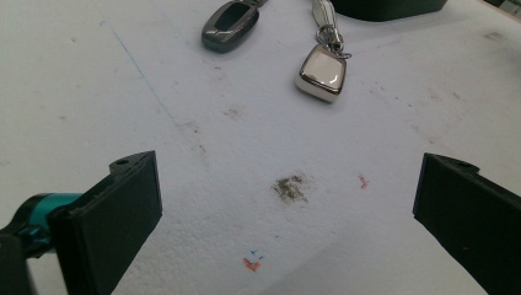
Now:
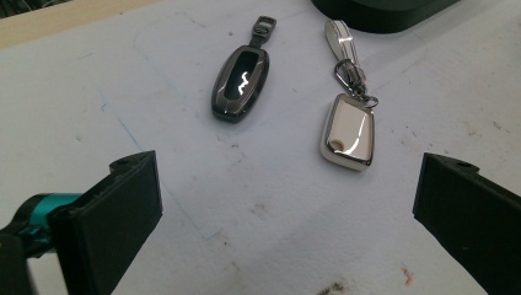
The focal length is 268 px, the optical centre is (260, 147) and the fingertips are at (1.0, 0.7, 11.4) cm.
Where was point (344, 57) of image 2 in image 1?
[326, 22]
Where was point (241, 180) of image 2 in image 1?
[219, 91]
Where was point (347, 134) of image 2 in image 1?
[320, 73]
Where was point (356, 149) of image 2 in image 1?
[327, 82]
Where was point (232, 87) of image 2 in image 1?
[222, 23]
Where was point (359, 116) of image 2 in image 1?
[333, 63]
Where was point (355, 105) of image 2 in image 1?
[331, 56]
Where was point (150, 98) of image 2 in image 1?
[146, 25]
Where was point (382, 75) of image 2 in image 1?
[359, 46]
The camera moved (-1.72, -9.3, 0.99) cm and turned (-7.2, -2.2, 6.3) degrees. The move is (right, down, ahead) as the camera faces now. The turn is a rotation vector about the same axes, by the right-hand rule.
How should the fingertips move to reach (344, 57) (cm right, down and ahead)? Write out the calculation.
Match in image 1: (326, 22)
Lens distortion: small
Corrected for the turn = (326, 22) rotated by (7.2, 2.2, -6.3) degrees = (325, -31)
Shift in y = -31 - 57 = -88 px
Pixels from centre = -31 - 147 = -178 px
Depth = (focal length * move down - pixels from centre * move ahead) / shift = (268 * (-9.3) - (-178) * 0.99) / (-88) = (-2492.4 - (-176.22)) / (-88) = -2316.18 / (-88) = 26.3 cm
Right of the camera = (x - centre x) * depth / focal length = (344 - 260) * 26.3 / 268 = 8.2 cm
Down from the camera = (y - centre y) * depth / focal length = (57 - 147) * 26.3 / 268 = -8.8 cm
From the fingertips = (right, down, depth) - fingertips = (8.2, -8.8, 26.3) - (1.0, 0.7, 11.4) = (7.2, -9.5, 14.9) cm
Would closing now pinch that exact spot? no
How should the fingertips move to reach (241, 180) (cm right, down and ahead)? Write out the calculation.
Match in image 1: (219, 91)
Lens distortion: small
Corrected for the turn = (219, 91) rotated by (7.2, 2.2, -6.3) degrees = (220, 60)
Shift in y = 60 - 180 = -120 px
Pixels from centre = 60 - 147 = -87 px
Depth = (focal length * move down - pixels from centre * move ahead) / shift = (268 * (-9.3) - (-87) * 0.99) / (-120) = (-2492.4 - (-86.13)) / (-120) = -2406.27 / (-120) = 20.1 cm
Right of the camera = (x - centre x) * depth / focal length = (241 - 260) * 20.1 / 268 = -1.4 cm
Down from the camera = (y - centre y) * depth / focal length = (180 - 147) * 20.1 / 268 = 2.5 cm
From the fingertips = (right, down, depth) - fingertips = (-1.4, 2.5, 20.1) - (1.0, 0.7, 11.4) = (-2.4, 1.8, 8.7) cm
Would closing now pinch that exact spot? no
